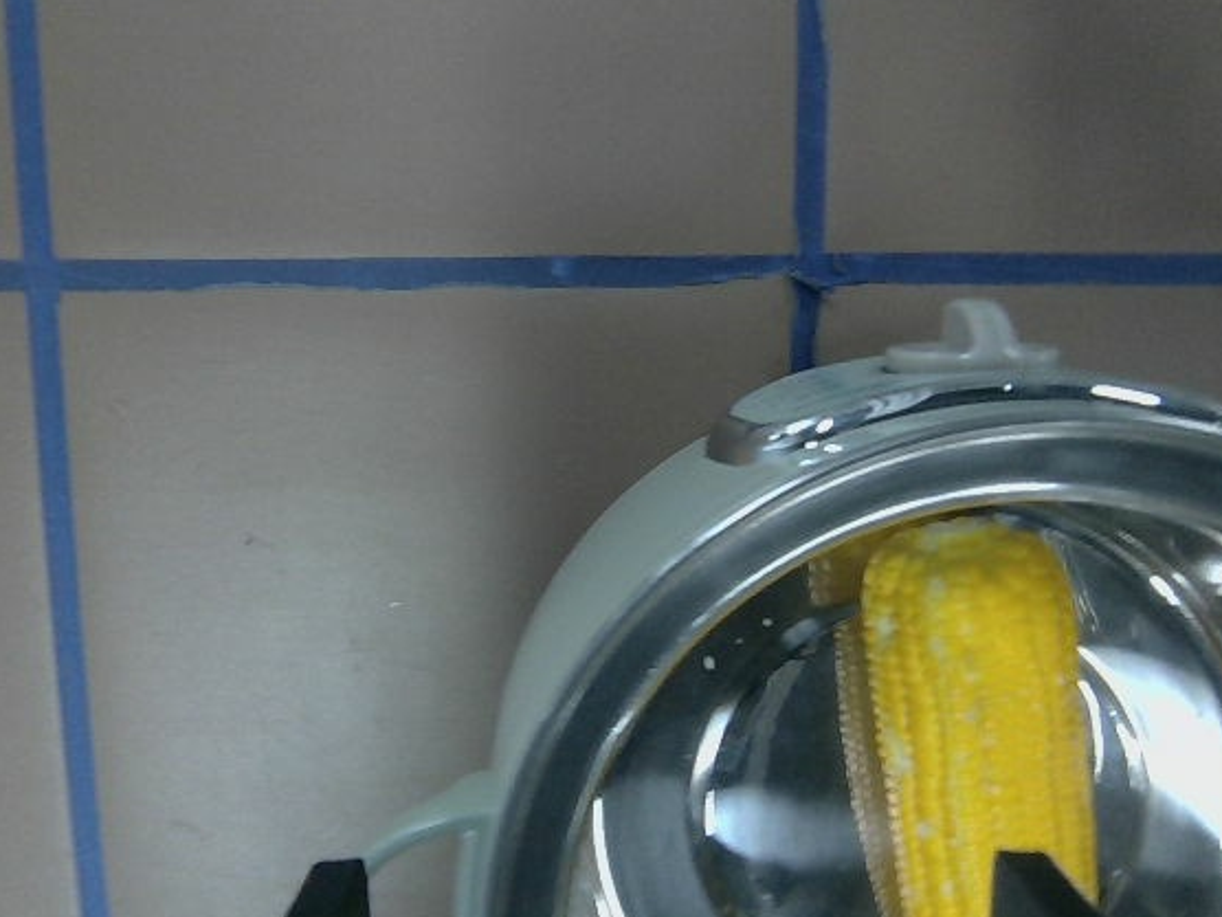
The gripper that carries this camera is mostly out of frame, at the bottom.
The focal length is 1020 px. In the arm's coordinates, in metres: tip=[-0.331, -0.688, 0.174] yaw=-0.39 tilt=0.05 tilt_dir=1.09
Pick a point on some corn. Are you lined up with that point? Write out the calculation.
Corn: at (965, 735)
Going straight down, the gripper lands at: (632, 651)
Offset right in the picture ≈ 0.077 m
Offset up in the picture ≈ -0.002 m
Picture right, in the arm's axes = (cos(yaw), sin(yaw)) = (cos(-0.39), sin(-0.39)) = (0.925, -0.380)
Picture up, in the arm's axes = (-sin(yaw), cos(yaw)) = (0.380, 0.925)
Move = offset right · picture right + offset up · picture up = 0.077 · (0.925, -0.380) + (-0.002) · (0.380, 0.925) = (0.070, -0.031) m
New position = tip + move = (-0.331, -0.688) + (0.070, -0.031) = (-0.261, -0.719) m
Distance to move = √(0.070² + (-0.031)²) = 0.077 m
Lined up (within 0.02 m)? 0.077 ≥ 0.02, so no
